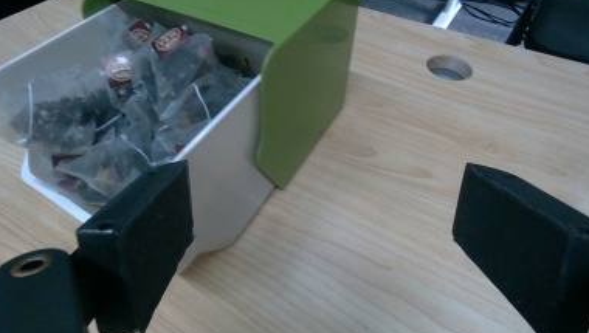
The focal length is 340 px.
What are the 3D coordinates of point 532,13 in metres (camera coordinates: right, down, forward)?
(0.572, -0.369, 0.812)

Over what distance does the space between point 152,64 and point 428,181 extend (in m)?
0.221

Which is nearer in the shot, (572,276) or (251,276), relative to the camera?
(572,276)

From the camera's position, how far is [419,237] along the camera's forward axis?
24.5cm

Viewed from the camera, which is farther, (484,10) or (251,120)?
(484,10)

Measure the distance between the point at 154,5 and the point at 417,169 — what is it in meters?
0.229

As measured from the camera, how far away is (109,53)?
0.221 m

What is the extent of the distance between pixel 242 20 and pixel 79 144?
114 mm

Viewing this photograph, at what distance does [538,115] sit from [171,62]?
33.9 centimetres

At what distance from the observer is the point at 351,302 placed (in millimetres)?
215

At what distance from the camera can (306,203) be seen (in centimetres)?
26.3

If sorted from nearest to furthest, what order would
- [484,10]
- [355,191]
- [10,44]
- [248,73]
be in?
[248,73]
[355,191]
[10,44]
[484,10]

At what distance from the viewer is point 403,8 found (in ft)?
5.730

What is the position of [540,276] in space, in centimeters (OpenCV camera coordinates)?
(5.0, 2.2, 6.9)

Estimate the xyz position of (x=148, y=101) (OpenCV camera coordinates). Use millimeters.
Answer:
(-90, -40, 205)

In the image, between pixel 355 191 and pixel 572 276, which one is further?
pixel 355 191

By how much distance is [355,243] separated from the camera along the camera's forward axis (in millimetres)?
242

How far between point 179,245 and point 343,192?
7.73 inches

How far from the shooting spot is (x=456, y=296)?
218mm

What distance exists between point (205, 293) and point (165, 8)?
0.583 ft

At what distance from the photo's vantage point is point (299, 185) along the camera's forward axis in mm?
274

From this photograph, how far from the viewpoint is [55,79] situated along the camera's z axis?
184mm

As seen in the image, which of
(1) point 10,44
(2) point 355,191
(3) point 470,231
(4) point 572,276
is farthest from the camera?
(1) point 10,44
